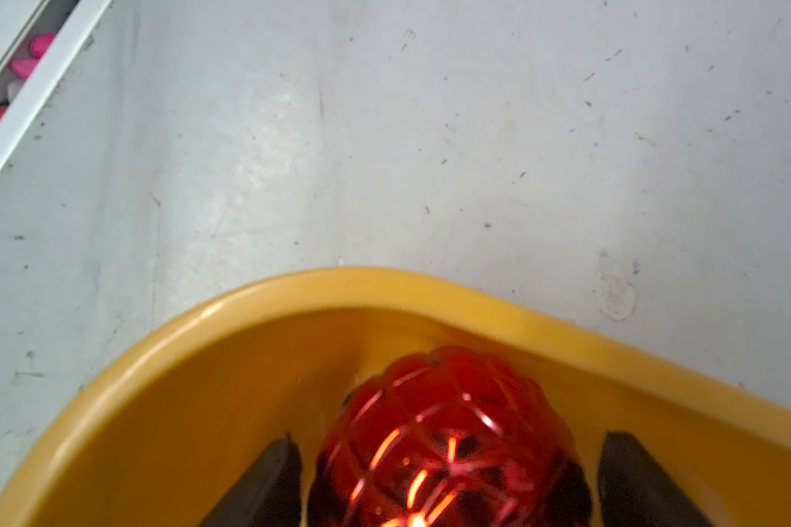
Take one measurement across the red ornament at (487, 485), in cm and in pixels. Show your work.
Real span ≈ 4.6 cm
Edge pixels: (312, 485), (585, 485)
Apparent span = 585 - 312 = 273 px
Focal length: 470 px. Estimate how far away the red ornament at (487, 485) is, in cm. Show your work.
Distance from the camera = focal length · real span / apparent span = 470 · 4.6 / 273 = 7.9 cm
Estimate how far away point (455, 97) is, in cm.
15.0
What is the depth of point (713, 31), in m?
0.162
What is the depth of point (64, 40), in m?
0.145
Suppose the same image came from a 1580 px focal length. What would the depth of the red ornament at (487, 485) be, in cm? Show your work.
Distance from the camera = focal length · real span / apparent span = 1580 · 4.6 / 273 = 26.6 cm
